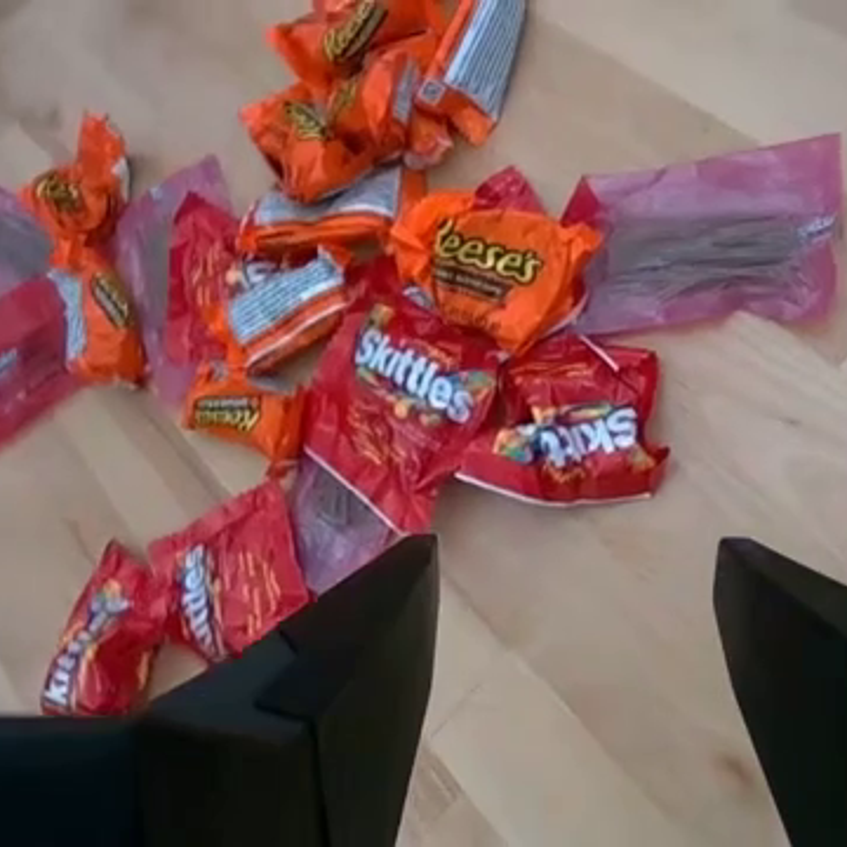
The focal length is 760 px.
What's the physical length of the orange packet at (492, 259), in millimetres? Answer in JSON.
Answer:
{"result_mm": 70}
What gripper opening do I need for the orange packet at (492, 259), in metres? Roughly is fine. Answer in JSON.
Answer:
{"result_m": 0.04}
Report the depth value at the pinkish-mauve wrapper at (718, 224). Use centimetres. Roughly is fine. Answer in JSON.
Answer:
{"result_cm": 26}
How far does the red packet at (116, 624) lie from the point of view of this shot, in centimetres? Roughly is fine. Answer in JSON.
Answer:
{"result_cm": 30}
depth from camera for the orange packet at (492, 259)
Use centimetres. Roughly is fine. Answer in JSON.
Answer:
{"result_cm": 26}
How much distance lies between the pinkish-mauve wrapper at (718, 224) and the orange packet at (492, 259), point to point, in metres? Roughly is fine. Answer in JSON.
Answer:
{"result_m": 0.08}
